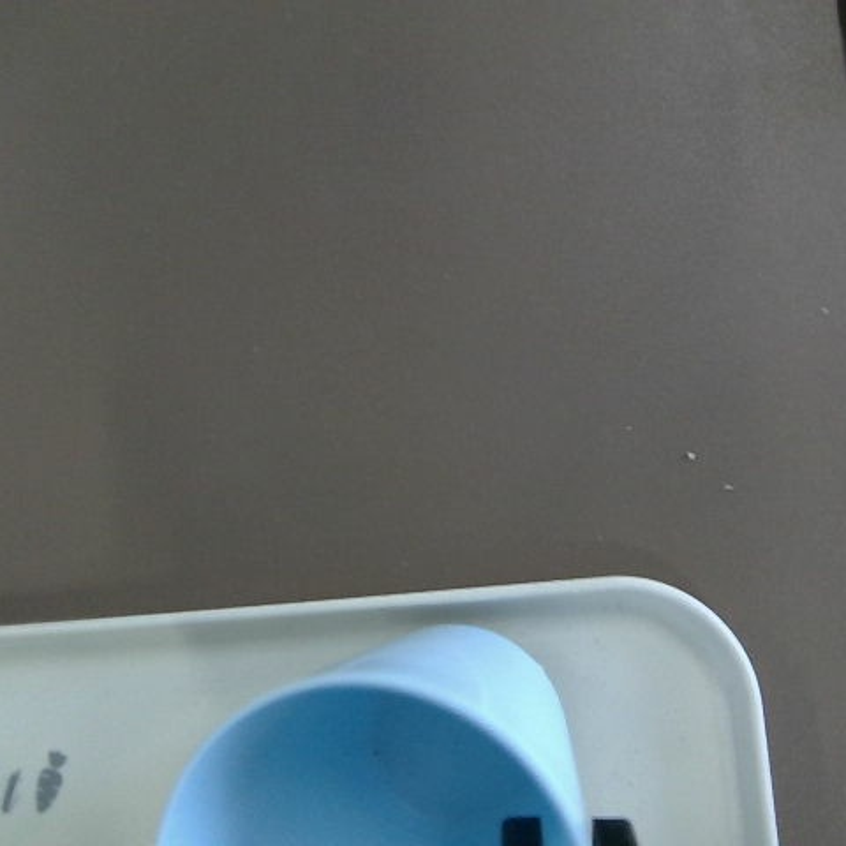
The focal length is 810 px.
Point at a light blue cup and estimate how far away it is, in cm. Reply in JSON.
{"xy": [429, 741], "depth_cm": 21.4}
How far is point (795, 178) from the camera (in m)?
0.228
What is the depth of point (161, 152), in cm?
24.4
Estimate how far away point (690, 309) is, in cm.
22.7
